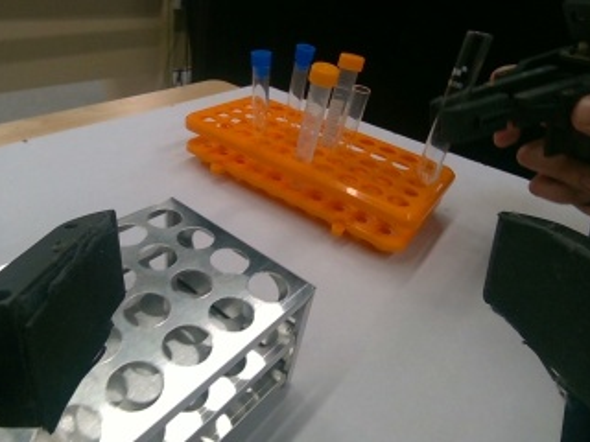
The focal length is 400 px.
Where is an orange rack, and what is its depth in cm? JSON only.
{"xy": [358, 188], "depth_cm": 32.3}
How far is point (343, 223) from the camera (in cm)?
33.1
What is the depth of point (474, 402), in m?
0.23
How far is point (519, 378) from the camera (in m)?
0.25
